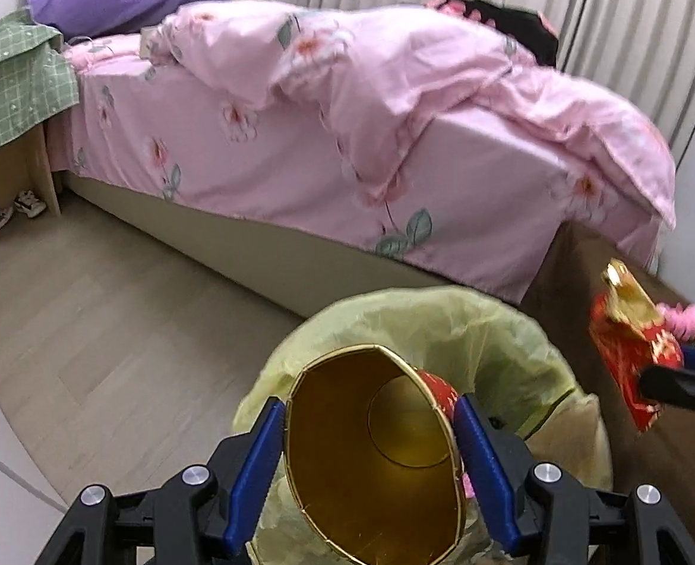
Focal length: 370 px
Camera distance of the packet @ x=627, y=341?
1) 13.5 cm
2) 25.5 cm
1
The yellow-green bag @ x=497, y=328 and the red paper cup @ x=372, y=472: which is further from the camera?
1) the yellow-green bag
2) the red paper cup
1
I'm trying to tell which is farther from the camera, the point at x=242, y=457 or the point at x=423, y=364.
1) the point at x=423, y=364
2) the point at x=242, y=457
1
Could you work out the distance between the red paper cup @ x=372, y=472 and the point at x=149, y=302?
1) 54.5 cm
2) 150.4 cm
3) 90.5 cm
3
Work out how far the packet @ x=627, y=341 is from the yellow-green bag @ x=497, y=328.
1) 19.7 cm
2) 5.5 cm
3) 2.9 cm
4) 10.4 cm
4
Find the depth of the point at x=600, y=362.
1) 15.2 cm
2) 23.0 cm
2
